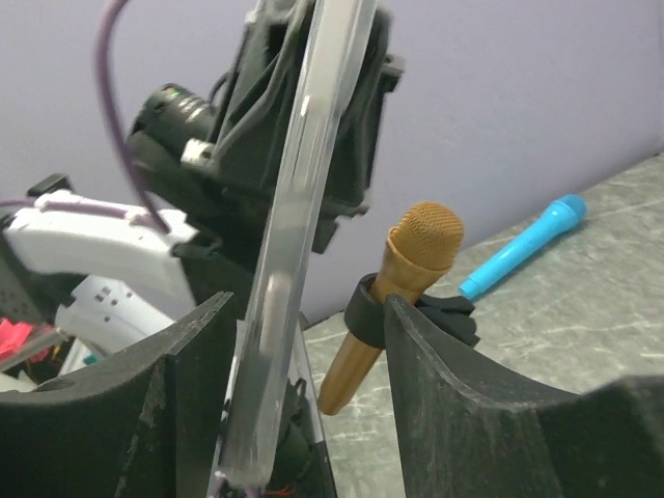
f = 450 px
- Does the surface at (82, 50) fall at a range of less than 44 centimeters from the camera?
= no
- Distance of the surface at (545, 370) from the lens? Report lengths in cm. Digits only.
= 51.8
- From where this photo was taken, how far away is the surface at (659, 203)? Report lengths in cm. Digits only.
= 65.6
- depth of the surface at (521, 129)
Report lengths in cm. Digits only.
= 73.2
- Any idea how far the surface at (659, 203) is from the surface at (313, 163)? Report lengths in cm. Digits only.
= 73.2
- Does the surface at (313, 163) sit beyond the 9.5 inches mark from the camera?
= no
